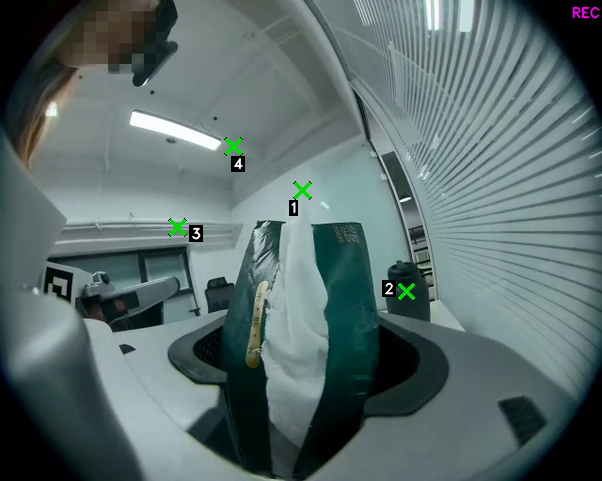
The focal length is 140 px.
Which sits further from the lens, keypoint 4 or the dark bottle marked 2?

keypoint 4

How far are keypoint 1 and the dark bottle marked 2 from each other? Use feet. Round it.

~7 ft

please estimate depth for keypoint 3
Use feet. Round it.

~7 ft

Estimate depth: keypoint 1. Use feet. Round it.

~7 ft

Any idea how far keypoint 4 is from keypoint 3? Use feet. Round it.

~6 ft

